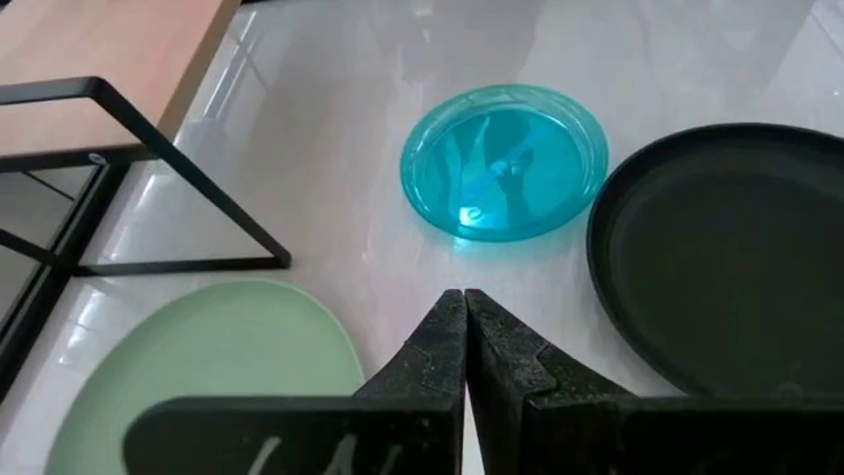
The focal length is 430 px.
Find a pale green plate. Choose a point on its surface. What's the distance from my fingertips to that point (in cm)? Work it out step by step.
Where the fingertips would meet: at (465, 316), depth ~ 11.0 cm
Pale green plate: at (244, 341), depth ~ 29.8 cm
Ahead = object depth - fingertip depth = 29.8 - 11.0 = 18.8 cm
Right of the fingertips ~ -13.7 cm
Down from the fingertips ~ 5.0 cm
Straight-line distance = sqrt(ahead**2 + right**2 + down**2) = sqrt(18.8**2 + (-13.7)**2 + 5.0**2) = 23.8 cm
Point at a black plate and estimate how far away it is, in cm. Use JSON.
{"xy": [716, 222], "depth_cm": 27.2}
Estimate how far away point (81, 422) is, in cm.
27.3
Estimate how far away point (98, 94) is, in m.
0.172
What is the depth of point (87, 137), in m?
0.207
